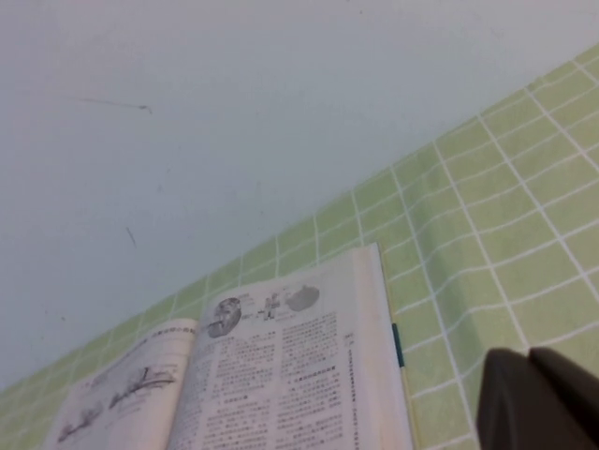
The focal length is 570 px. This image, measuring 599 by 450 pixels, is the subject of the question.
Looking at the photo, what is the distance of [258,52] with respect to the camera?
509 mm

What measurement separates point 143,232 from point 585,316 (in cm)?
43.3

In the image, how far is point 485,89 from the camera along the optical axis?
559 millimetres

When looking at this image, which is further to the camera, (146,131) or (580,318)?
(146,131)

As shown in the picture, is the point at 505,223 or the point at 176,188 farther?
the point at 176,188

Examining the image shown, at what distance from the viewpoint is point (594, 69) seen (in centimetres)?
51.2

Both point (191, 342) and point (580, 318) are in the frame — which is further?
point (191, 342)

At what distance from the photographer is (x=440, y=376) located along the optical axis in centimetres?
37.1

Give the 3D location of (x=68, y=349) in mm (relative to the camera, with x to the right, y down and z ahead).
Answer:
(-280, 136, 698)

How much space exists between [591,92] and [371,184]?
21.7cm

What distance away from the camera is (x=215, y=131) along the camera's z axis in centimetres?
54.9

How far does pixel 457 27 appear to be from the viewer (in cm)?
51.9

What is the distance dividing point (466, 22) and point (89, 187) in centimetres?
39.2

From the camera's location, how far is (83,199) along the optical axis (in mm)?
577

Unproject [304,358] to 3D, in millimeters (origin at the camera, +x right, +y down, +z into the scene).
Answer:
(5, 94, 442)

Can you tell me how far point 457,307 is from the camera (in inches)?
15.95

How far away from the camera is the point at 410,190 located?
54.6cm

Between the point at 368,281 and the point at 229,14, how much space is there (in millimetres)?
255

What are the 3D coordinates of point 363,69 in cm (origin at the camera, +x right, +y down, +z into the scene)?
(6.1, -15.6, 53.2)

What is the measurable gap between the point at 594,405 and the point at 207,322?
458 mm

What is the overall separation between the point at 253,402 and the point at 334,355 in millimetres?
70
